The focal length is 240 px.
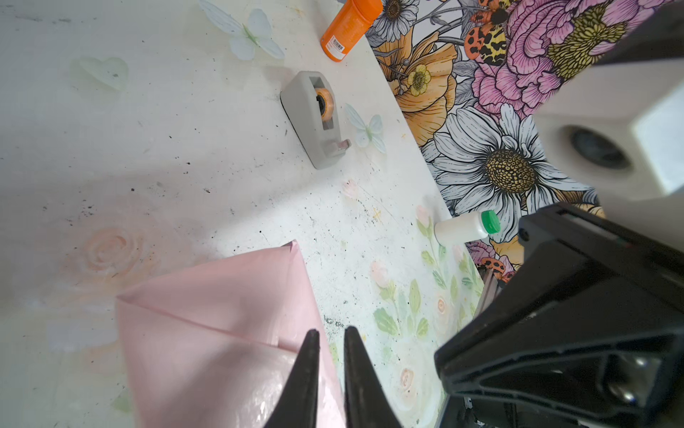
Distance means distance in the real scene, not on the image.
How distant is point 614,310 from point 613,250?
0.029 metres

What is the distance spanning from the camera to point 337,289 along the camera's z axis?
31.0 centimetres

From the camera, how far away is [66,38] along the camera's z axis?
21.0 centimetres

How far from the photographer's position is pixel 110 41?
23.2 centimetres

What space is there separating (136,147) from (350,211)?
25.9 centimetres

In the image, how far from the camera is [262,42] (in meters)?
0.358

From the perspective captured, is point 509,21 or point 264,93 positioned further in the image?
point 509,21

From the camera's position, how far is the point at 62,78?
0.200m

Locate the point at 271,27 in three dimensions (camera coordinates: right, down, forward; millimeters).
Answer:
(-97, -261, 378)

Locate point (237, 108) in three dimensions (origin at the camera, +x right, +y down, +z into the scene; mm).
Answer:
(-119, -112, 297)

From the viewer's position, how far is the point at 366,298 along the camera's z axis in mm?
335

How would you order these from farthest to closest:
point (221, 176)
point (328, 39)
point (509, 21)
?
point (509, 21) > point (328, 39) > point (221, 176)

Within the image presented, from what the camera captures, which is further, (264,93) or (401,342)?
(401,342)

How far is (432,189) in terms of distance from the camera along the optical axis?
1.811 feet

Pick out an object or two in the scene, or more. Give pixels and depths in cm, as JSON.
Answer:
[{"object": "grey tape dispenser", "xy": [314, 118], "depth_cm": 32.1}, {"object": "green cap", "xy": [490, 222], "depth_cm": 42.9}]

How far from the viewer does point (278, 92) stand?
13.64 inches

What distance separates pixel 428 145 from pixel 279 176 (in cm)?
47.3

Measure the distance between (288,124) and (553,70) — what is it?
50.1cm
